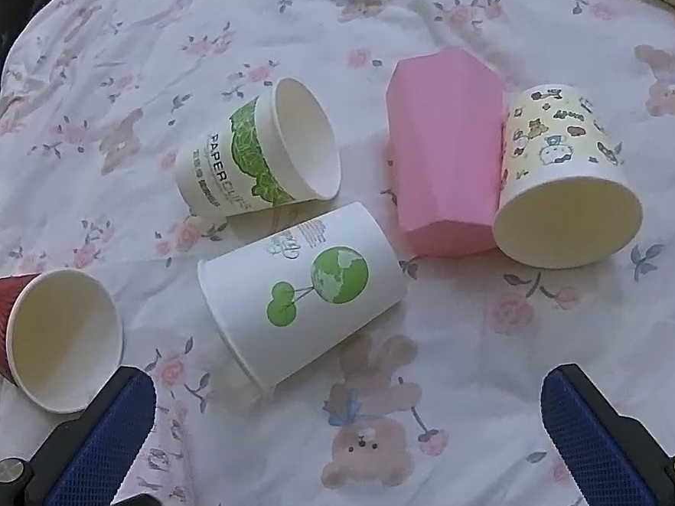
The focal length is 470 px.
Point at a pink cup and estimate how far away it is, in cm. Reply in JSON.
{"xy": [445, 101], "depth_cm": 22.7}
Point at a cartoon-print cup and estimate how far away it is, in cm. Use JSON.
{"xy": [568, 208], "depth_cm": 18.8}
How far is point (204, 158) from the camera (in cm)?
25.6
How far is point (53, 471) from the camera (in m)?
0.066
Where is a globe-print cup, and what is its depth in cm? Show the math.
Location: (296, 292)
Edge pixels: (220, 333), (392, 248)
Span in the image = √((392 − 220)² + (333 − 248)²) = 192 px
True span ≈ 8.2 cm
Distance from the camera = focal length × true span / span in the image = 470 × 8.2 / 192 = 20.1 cm
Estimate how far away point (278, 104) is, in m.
0.238
